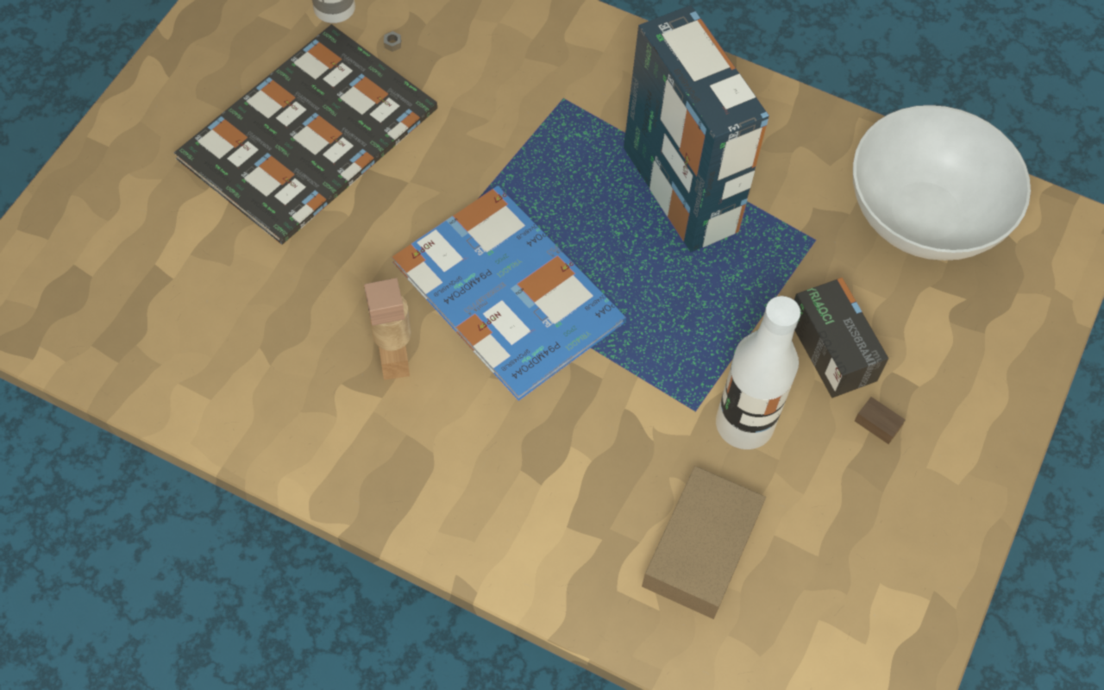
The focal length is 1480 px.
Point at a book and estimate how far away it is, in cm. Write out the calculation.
Position in the image: (305, 133)
Opposite edges: (226, 199), (383, 62)
Span in pixels = sqrt((383 - 226)^2 + (199 - 62)^2) = 208 px
Real span ≈ 24.5 cm
Distance = focal length * real span / span in pixels = 1480 * 24.5 / 208 = 174.3 cm
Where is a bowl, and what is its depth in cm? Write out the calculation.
Position in the image: (940, 182)
Opposite edges: (878, 121), (999, 242)
Span in pixels = sqrt((999 - 878)^2 + (242 - 121)^2) = 171 px
Real span ≈ 18.4 cm
Distance = focal length * real span / span in pixels = 1480 * 18.4 / 171 = 159.3 cm
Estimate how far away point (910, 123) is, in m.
1.63
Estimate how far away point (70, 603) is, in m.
2.24
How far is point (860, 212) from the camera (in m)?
1.63
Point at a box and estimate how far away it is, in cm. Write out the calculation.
Position in the image: (703, 542)
Opposite edges: (676, 602), (729, 481)
Span in pixels = sqrt((729 - 676)^2 + (602 - 481)^2) = 132 px
Real span ≈ 12.7 cm
Distance = focal length * real span / span in pixels = 1480 * 12.7 / 132 = 142.4 cm
